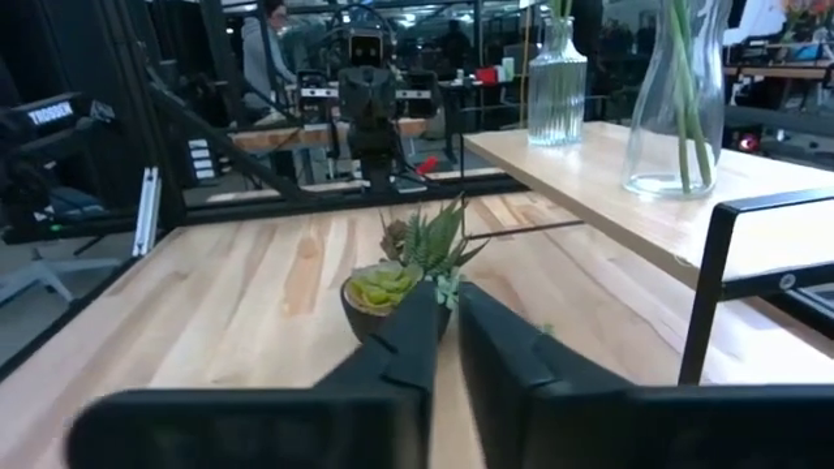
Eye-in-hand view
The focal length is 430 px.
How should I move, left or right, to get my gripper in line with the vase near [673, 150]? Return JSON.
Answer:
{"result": "right"}
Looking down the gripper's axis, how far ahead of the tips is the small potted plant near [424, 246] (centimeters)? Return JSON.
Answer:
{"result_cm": 24.6}
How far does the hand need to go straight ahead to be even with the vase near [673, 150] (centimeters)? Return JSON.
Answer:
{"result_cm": 18.2}
